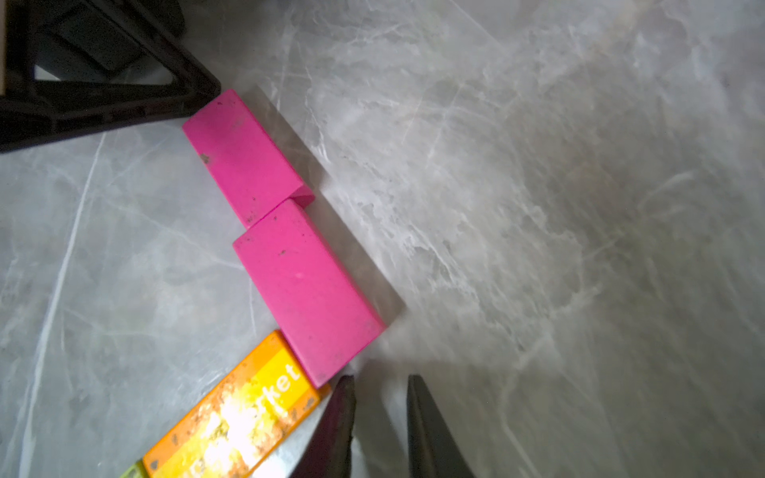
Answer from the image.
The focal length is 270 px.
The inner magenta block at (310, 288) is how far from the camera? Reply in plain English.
The camera sees the inner magenta block at (310, 288) at a depth of 9.7 cm.
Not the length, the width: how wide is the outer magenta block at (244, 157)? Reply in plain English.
The span of the outer magenta block at (244, 157) from edge to edge is 2.8 cm.
